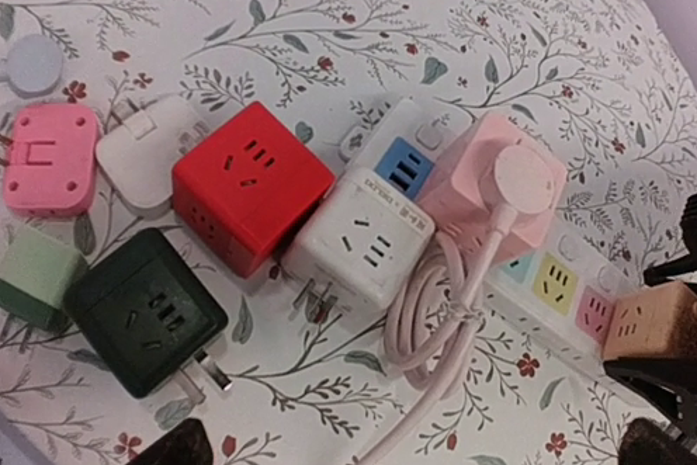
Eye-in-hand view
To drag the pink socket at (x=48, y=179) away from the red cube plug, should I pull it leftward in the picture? yes
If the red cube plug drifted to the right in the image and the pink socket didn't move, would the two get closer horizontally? no
